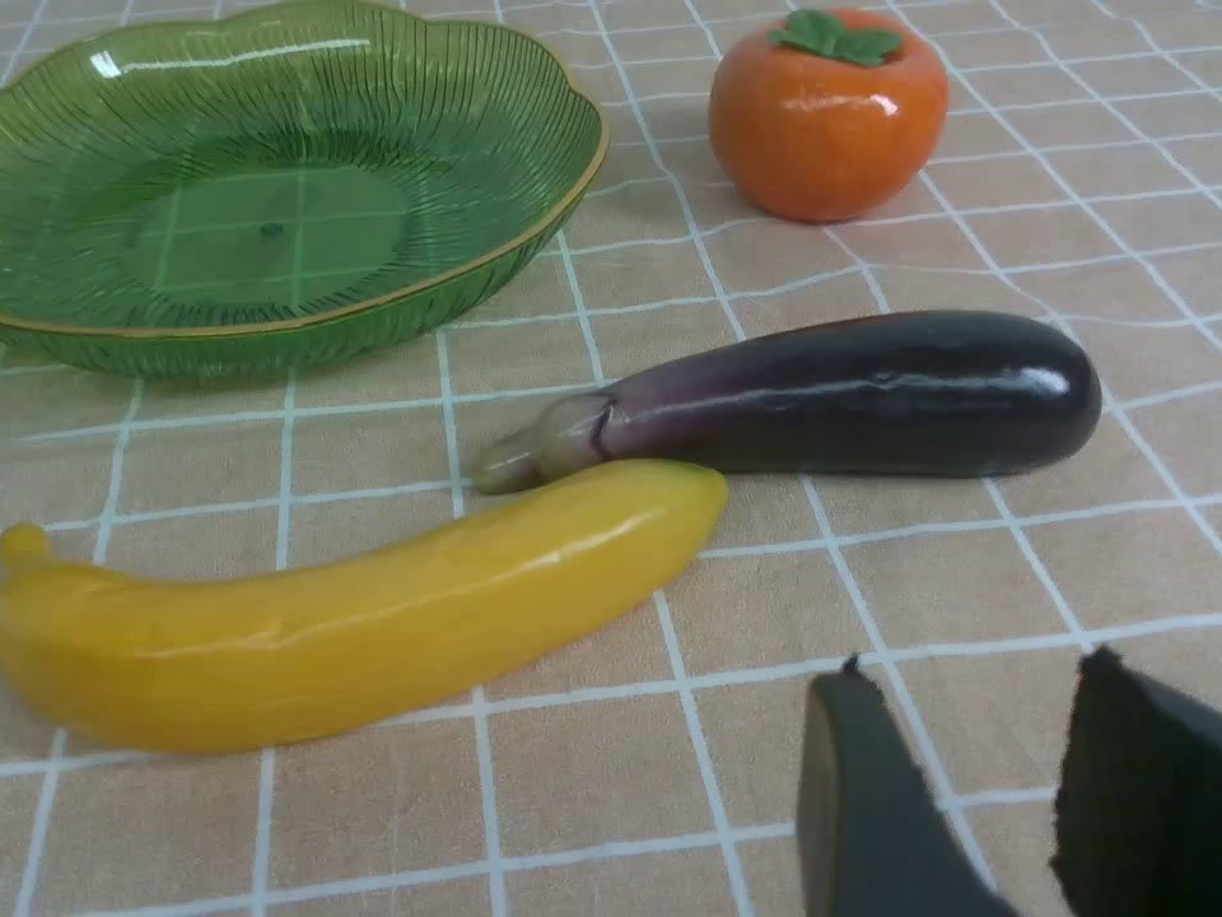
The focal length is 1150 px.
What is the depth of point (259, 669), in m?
0.24
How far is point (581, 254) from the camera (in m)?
0.41
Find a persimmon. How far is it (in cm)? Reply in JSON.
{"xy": [831, 80], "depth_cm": 38.7}
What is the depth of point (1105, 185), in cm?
42.8
